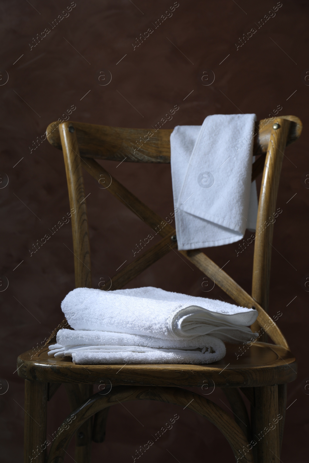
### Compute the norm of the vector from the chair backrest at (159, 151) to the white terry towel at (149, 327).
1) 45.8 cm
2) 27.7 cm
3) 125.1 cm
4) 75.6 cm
1

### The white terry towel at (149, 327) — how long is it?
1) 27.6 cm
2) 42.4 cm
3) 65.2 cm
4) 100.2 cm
1

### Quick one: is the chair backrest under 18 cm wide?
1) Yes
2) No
2

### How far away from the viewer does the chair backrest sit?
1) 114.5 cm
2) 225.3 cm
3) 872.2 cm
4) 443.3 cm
1

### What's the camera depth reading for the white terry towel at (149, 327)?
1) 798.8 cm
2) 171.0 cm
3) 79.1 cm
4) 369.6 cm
3

